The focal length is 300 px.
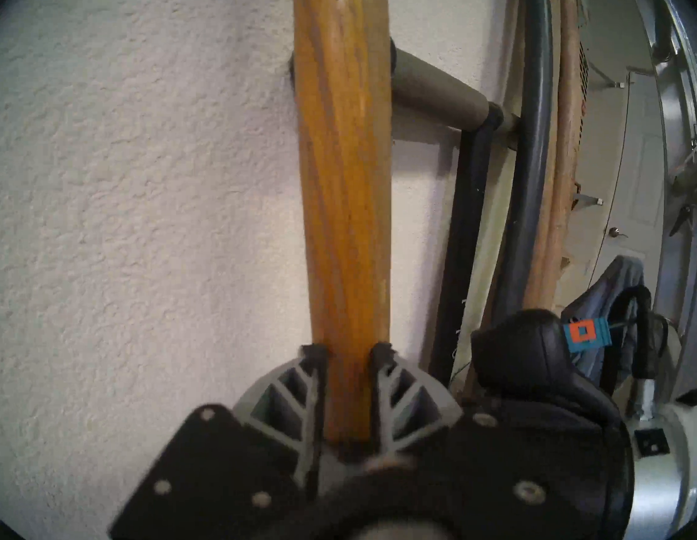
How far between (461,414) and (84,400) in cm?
16.6

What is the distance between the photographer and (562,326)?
112mm

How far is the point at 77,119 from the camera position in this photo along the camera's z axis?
0.093m

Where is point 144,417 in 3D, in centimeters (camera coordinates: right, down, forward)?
(-11.2, 8.0, 14.6)

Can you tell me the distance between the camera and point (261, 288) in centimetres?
18.1

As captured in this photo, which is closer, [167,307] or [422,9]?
[167,307]

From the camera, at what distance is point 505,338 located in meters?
0.122

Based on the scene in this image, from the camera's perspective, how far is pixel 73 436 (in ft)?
0.385

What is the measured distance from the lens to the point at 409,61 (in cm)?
15.5

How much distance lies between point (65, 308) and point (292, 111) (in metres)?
0.148

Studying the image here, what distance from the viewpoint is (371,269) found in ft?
0.393

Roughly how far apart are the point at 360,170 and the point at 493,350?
9.3 centimetres

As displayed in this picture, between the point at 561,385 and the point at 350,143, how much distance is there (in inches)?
4.76

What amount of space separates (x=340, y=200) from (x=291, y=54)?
10.3 cm

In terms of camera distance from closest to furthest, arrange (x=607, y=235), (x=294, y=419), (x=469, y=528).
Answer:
(x=469, y=528)
(x=294, y=419)
(x=607, y=235)

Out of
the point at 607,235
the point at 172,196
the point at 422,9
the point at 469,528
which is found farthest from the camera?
the point at 607,235

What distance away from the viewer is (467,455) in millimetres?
63

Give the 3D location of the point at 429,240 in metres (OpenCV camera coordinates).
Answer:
(0.086, -0.031, 0.317)

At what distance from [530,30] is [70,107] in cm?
37.9

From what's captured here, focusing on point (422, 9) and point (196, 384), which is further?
point (422, 9)

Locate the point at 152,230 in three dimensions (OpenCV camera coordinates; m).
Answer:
(-0.089, -0.018, 0.128)

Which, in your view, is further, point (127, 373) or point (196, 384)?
point (196, 384)

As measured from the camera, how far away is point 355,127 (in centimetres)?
10.4
